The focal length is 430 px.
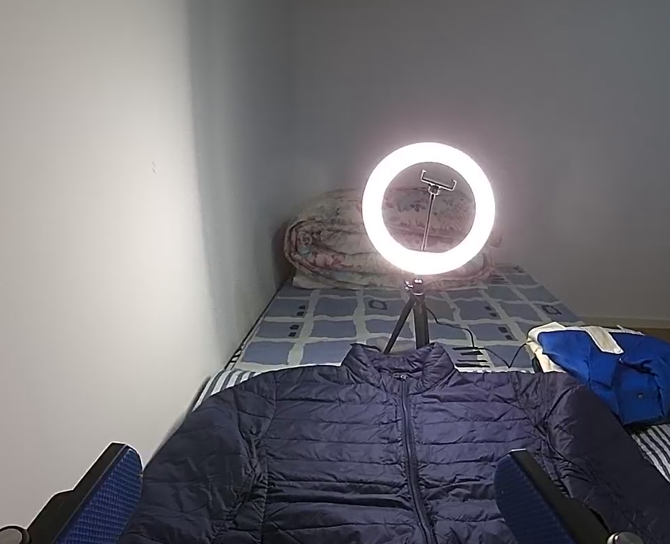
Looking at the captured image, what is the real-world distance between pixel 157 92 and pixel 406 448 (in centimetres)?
69.0

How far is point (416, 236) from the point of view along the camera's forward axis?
850mm

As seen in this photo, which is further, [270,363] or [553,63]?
[553,63]

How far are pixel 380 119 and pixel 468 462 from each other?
4.912 feet

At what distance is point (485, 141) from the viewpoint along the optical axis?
1.69 metres

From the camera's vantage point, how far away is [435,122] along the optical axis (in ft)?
5.58

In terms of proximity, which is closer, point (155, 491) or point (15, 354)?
point (15, 354)

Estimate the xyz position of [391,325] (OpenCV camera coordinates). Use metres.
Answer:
(0.157, 0.147, 1.167)

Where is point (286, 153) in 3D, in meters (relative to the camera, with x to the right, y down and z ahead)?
(-0.185, -0.474, 1.636)

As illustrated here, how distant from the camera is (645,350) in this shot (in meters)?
0.68

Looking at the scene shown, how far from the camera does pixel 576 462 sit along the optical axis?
0.49m

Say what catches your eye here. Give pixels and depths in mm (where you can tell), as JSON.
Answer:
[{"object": "rolled quilt", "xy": [334, 238], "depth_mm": 1438}, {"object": "navy puffer jacket", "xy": [368, 501], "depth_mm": 481}, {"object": "lit ring light", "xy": [429, 209]}]

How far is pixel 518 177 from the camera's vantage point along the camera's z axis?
1.69 metres

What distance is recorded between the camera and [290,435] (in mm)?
624

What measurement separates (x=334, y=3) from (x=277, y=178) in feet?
2.98

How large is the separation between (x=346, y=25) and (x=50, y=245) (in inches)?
66.13

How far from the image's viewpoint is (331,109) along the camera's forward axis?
1741 mm

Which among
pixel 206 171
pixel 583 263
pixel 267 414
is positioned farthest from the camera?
pixel 583 263
